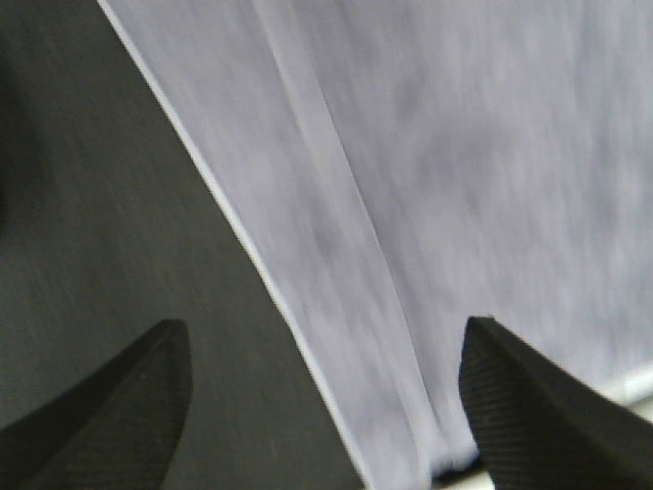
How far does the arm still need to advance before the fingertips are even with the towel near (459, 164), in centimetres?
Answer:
18.4 centimetres
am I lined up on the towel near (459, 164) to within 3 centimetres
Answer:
no
